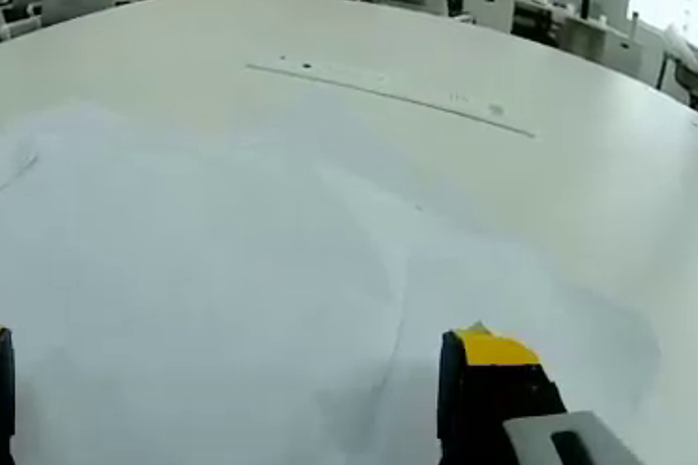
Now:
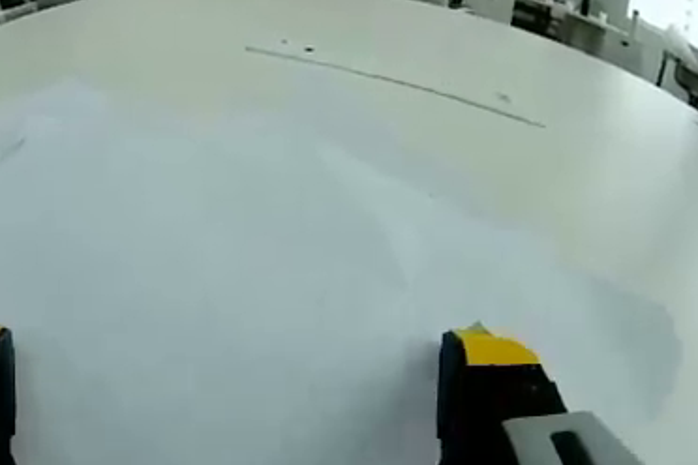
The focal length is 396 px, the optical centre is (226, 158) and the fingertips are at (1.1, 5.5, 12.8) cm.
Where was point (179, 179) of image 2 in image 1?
[185, 192]
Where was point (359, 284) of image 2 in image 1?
[355, 293]
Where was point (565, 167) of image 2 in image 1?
[557, 175]
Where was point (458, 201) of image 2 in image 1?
[450, 211]
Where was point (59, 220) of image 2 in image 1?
[72, 231]
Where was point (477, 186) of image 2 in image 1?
[469, 196]
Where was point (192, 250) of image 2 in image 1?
[198, 257]
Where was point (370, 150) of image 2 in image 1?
[366, 163]
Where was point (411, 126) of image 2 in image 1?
[406, 139]
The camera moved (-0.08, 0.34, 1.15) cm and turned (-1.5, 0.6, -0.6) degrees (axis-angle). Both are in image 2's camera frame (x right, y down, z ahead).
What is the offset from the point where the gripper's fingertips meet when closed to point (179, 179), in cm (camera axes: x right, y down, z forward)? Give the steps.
Match in image 1: (185, 192)
Lens distortion: small
Corrected for the turn = (185, 192) rotated by (1.5, -0.6, 0.6) degrees = (181, 181)
Disparity in x = 181 - 179 = 2 px, too small to triangulate
Depth by eye ≈ 19.3 cm
Right of the camera = (x - centre x) × depth / focal length = (179 - 226) × 19.3 / 396 = -2.3 cm
Down from the camera = (y - centre y) × depth / focal length = (179 - 158) × 19.3 / 396 = 1.0 cm
Offset = (right, down, depth) - fingertips = (-2.3, 1.0, 19.3) - (1.1, 5.5, 12.8) = (-3.4, -4.5, 6.5) cm
Between the fingers? no
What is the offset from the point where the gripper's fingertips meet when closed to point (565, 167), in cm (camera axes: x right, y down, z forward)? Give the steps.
Match in image 1: (557, 175)
Lens distortion: too large to triangulate
Depth by eye ≈ 20.1 cm
Right of the camera ≈ 23.8 cm
Down from the camera ≈ 0.6 cm
Offset = (right, down, depth) - fingertips = (23.8, 0.6, 20.1) - (1.1, 5.5, 12.8) = (22.7, -4.9, 7.3) cm
Between the fingers? no
